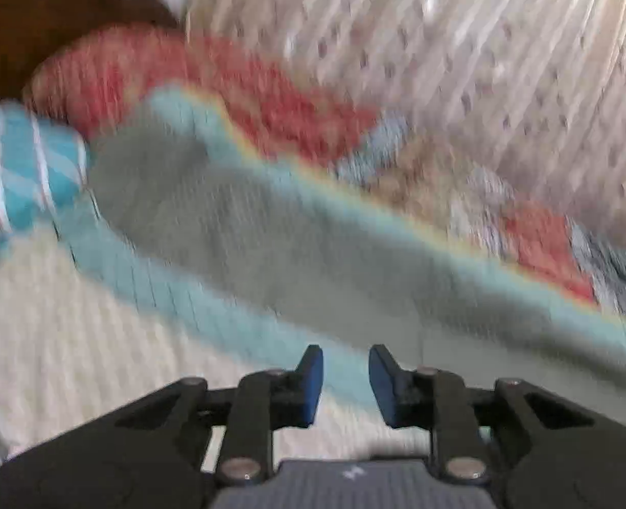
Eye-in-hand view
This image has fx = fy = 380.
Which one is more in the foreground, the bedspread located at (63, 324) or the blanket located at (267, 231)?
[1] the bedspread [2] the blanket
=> 1
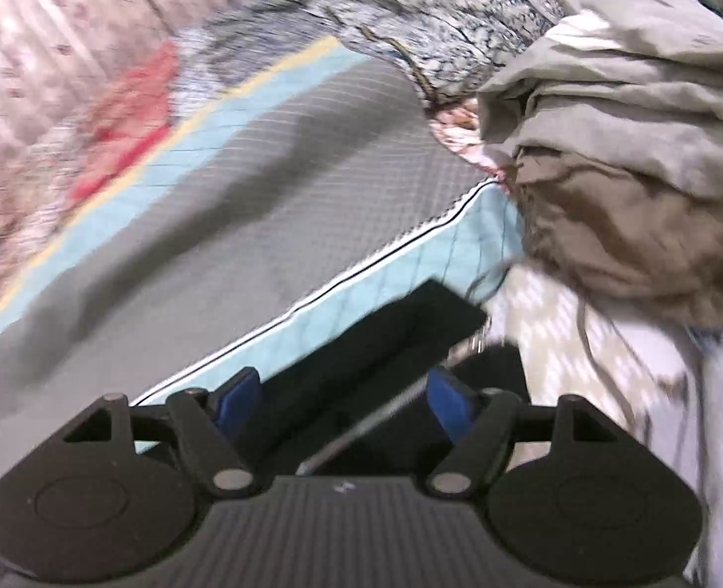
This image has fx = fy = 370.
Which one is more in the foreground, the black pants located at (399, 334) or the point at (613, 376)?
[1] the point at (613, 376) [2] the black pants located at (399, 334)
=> 1
